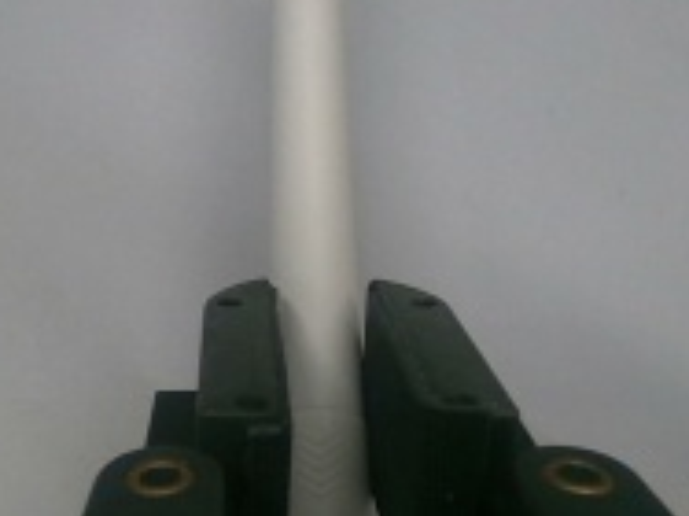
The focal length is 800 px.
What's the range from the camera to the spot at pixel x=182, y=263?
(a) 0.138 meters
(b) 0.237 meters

(a)

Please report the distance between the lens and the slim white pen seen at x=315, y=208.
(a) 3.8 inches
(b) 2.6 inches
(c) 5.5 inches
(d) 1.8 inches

(a)

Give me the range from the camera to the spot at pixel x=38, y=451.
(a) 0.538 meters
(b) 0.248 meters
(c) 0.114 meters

(c)

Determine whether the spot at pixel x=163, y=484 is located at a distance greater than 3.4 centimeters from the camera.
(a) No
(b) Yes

(b)

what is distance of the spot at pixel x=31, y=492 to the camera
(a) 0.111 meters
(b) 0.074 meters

(a)

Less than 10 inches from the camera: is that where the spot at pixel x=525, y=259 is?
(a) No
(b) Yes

(b)

